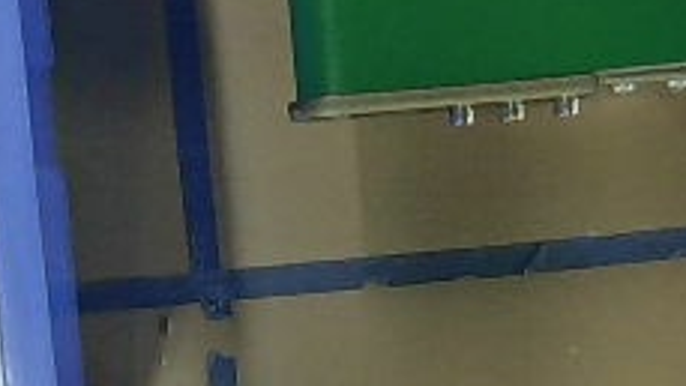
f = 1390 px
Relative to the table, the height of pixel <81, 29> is 0.0 cm.
